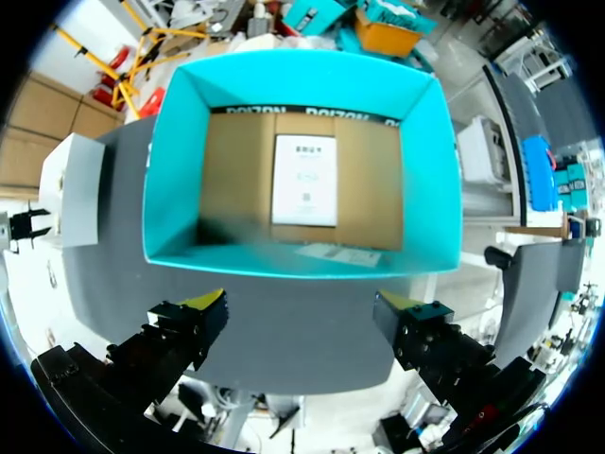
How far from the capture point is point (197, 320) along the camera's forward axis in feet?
0.24

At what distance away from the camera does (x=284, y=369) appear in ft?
1.16

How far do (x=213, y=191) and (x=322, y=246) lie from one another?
0.22m

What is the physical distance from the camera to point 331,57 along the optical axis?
202 mm

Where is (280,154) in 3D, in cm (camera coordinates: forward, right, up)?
(34.7, -3.9, 12.5)

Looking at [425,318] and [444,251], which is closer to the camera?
[425,318]

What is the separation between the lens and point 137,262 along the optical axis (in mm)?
346

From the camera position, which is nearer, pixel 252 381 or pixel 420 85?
pixel 420 85

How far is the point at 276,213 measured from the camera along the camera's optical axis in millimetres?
348

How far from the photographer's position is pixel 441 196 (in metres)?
0.24

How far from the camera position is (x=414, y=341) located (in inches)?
2.58

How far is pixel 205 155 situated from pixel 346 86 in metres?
0.28

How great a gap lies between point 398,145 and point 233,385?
663mm

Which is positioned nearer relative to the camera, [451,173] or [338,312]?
[451,173]

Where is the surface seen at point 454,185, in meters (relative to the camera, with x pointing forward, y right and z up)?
(0.208, 0.204, 0.051)

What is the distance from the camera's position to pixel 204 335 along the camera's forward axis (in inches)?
3.08

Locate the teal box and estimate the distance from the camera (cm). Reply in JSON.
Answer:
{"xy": [442, 180], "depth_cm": 23.2}

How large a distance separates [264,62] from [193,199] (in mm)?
255
